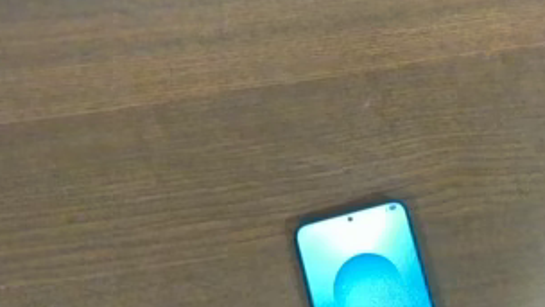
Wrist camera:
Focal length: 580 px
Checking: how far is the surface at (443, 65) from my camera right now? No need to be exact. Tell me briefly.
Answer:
I'd say 40cm.
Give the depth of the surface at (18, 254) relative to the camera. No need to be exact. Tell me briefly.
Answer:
The surface at (18, 254) sits about 38cm away.
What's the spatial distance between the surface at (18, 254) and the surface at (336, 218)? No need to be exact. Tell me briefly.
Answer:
Straight line: 20cm.
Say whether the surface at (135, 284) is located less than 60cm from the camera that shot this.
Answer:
yes
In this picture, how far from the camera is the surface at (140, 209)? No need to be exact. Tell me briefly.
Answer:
Estimated at 38cm.
